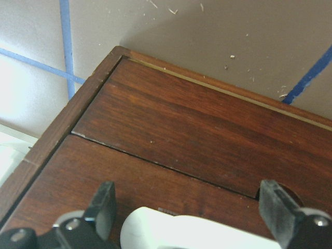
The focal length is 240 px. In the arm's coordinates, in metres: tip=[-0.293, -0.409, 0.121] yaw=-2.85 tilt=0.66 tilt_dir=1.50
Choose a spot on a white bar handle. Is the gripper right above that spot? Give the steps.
White bar handle: at (192, 234)
Where the gripper would land: (215, 73)
Gap right in the picture ~ 0.010 m (measured parallel to the ground, though from here the point appears left of the landing spot)
Gap up in the picture ~ -0.012 m
Picture right, in the arm's axes = (cos(yaw), sin(yaw)) = (cos(-2.85), sin(-2.85)) = (-0.958, -0.287)
Picture up, in the arm's axes = (-sin(yaw), cos(yaw)) = (0.287, -0.958)
Move = gap right * picture right + gap up * picture up = 0.010 * (-0.958, -0.287) + (-0.012) * (0.287, -0.958) = (-0.013, 0.009) m
Target = tip + move = (-0.293, -0.409) + (-0.013, 0.009) = (-0.306, -0.400) m
Length of the move = sqrt((-0.013)**2 + 0.009**2) = 0.016 m
Lined up (within 0.02 m)? 0.016 < 0.02, so yes
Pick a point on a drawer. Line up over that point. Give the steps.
Drawer: at (93, 171)
Where the gripper would land: (215, 73)
Gap right in the picture ~ -0.059 m
Gap up in the picture ~ 0.007 m (measured parallel to the ground, though from here the point appears below the landing spot)
Picture right, in the arm's axes = (cos(yaw), sin(yaw)) = (cos(-2.85), sin(-2.85)) = (-0.958, -0.287)
Picture up, in the arm's axes = (-sin(yaw), cos(yaw)) = (0.287, -0.958)
Move = gap right * picture right + gap up * picture up = -0.059 * (-0.958, -0.287) + 0.007 * (0.287, -0.958) = (0.059, 0.010) m
Target = tip + move = (-0.293, -0.409) + (0.059, 0.010) = (-0.234, -0.399) m
Length of the move = sqrt(0.059**2 + 0.010**2) = 0.060 m
Already lined up (within 0.02 m)? 0.060 >= 0.02, so no
